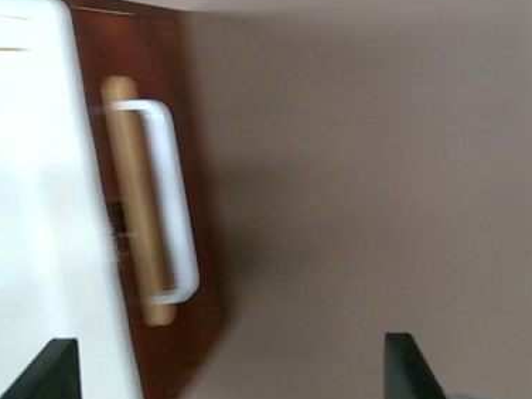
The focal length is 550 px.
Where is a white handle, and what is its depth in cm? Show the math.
Pixel: (156, 115)
Opposite edges: (140, 100), (180, 301)
Size in pixels = √((180 − 140)² + (301 − 100)²) = 205 px
Real size ≈ 17.8 cm
Distance from the camera = focal length × real size ÷ size in pixels = 550 × 17.8 ÷ 205 = 47.8 cm
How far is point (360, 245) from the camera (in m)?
0.56
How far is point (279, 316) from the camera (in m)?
0.60
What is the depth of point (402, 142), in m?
0.54
